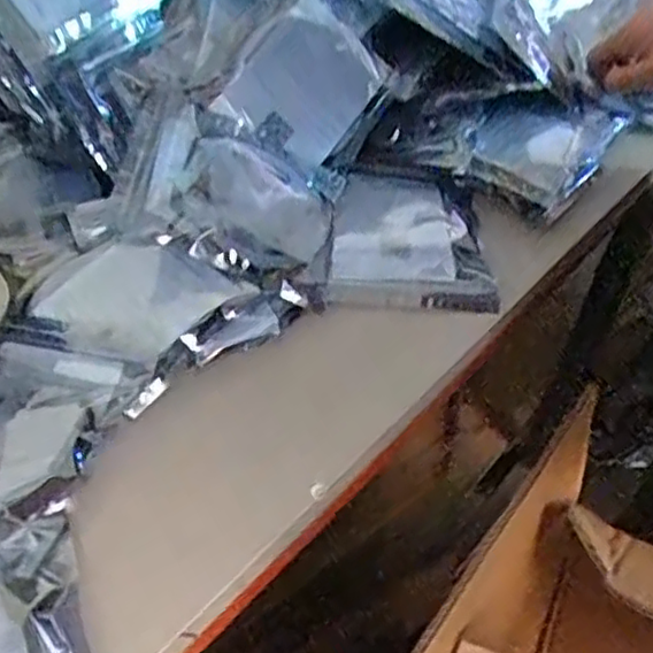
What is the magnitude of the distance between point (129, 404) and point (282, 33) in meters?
0.296

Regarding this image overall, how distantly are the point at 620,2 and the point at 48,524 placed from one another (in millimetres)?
875

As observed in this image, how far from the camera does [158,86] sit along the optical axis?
517 millimetres

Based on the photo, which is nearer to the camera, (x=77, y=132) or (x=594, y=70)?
(x=77, y=132)

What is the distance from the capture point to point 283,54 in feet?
1.817

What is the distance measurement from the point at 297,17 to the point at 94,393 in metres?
0.314

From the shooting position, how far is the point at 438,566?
2.688 feet

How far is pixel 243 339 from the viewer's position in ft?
1.551

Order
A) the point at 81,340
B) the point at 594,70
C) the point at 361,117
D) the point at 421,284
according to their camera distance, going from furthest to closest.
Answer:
1. the point at 594,70
2. the point at 361,117
3. the point at 421,284
4. the point at 81,340

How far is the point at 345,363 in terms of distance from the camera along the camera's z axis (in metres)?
0.486

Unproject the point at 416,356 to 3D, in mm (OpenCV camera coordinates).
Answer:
(58, 19, 487)

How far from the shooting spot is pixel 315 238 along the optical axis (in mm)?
524

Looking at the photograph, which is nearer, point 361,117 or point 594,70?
point 361,117

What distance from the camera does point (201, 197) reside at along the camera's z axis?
1.579 ft

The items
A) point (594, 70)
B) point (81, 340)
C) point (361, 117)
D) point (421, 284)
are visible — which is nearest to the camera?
point (81, 340)

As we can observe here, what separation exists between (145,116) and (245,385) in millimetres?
188

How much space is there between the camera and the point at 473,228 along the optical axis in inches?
22.78

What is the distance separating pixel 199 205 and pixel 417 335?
16.2 centimetres

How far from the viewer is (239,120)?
0.532 meters

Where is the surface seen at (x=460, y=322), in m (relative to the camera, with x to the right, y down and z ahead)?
(0.089, -0.003, 0.508)

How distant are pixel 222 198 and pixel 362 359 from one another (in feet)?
0.450

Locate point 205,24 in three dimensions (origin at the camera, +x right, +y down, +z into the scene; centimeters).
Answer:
(-8.6, -21.3, 54.5)

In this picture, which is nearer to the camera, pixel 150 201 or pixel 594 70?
pixel 150 201
